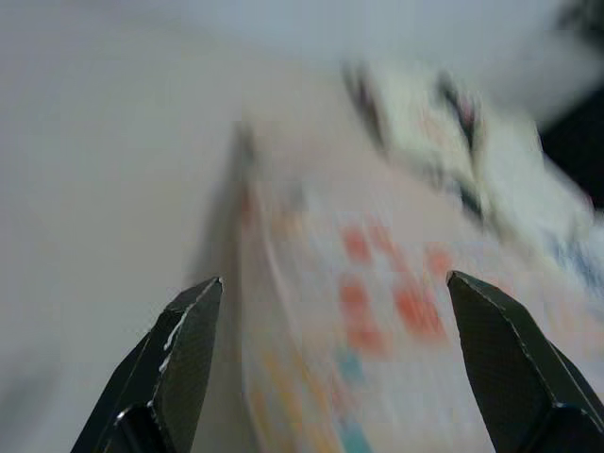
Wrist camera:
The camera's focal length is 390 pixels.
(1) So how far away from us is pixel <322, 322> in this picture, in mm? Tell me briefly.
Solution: Somewhere near 331 mm.
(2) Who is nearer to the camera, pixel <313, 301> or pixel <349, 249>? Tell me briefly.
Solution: Closer: pixel <313, 301>
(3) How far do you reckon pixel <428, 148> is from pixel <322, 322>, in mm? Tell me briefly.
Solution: My estimate is 564 mm.
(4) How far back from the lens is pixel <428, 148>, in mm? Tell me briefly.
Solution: Close to 782 mm.
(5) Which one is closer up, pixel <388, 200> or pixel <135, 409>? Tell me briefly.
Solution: Pixel <135, 409>, it seems.
